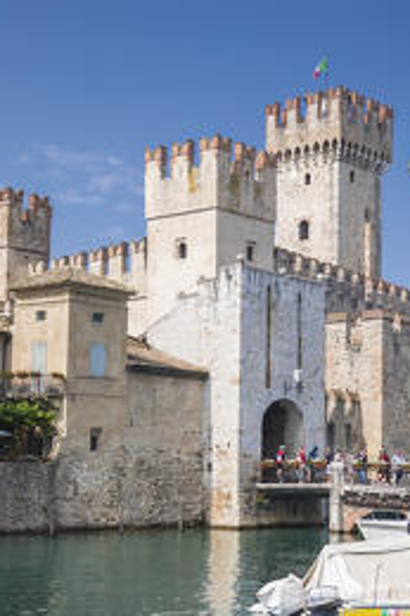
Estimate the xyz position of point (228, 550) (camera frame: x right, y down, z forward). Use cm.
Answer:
(65, 675, 3122)

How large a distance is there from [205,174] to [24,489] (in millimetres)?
18129

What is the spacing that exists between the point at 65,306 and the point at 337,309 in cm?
2065

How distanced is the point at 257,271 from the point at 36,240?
18.9 metres

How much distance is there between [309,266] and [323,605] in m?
38.0

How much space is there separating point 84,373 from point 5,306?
1435cm

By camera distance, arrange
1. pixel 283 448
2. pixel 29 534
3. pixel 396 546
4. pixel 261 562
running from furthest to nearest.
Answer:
pixel 283 448 → pixel 29 534 → pixel 261 562 → pixel 396 546

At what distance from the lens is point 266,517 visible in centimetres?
4033

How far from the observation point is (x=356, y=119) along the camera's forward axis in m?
63.7

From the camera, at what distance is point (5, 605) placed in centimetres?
1959

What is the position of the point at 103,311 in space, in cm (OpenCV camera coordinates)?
(-335, 14, 3781)

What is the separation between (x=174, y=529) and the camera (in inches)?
1530

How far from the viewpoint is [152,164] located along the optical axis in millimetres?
50033

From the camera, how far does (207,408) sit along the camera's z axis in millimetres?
41236

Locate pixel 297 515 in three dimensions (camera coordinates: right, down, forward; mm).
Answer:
(3417, 7681, 41531)

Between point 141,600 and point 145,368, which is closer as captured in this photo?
point 141,600

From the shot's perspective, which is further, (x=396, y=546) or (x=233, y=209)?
(x=233, y=209)

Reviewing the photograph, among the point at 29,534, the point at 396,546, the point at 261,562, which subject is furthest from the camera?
the point at 29,534

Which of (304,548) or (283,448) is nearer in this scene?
(304,548)

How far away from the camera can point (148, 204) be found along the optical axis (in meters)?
50.4

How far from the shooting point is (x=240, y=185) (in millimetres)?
48637

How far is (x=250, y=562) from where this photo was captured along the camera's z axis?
91.1ft

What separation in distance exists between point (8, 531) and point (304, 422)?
13.6 metres
